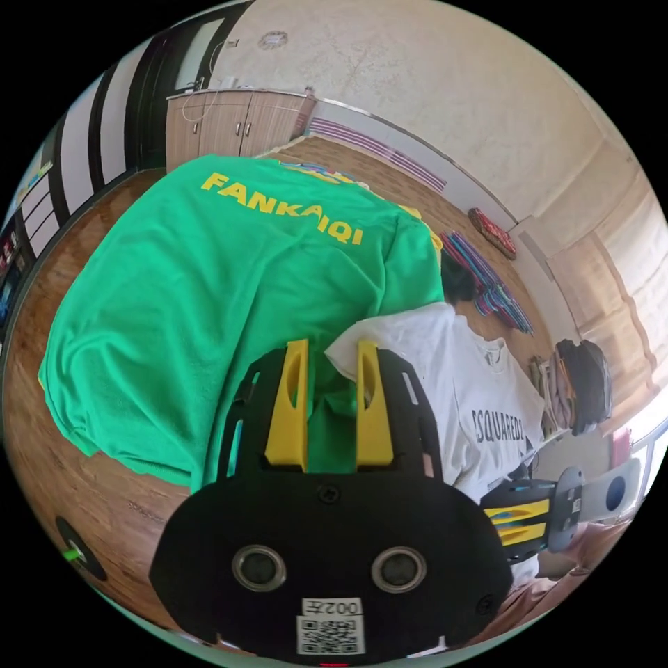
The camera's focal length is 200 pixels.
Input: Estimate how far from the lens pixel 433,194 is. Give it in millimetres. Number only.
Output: 1716
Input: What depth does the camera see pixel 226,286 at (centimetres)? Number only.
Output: 23.1
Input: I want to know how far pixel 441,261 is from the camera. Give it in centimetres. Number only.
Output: 58.2
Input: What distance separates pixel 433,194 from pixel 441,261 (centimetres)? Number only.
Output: 193.8
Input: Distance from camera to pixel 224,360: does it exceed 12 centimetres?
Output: yes
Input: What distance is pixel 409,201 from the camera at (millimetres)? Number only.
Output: 1110
